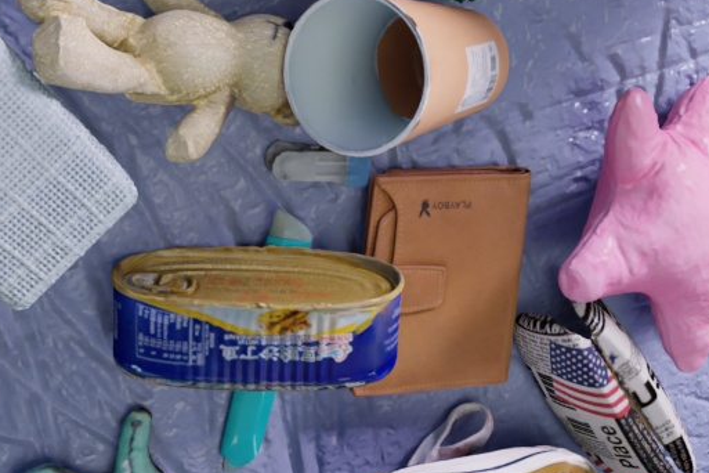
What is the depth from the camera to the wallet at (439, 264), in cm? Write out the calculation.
Edge pixels: (438, 168), (438, 390)
Actual size across the line of sight ≈ 12.8 cm
Size in pixels = 390 - 168 = 222 px
Focal length ≈ 1270 px
Distance = focal length × actual size / size in pixels = 1270 × 12.8 / 222 = 73.2 cm
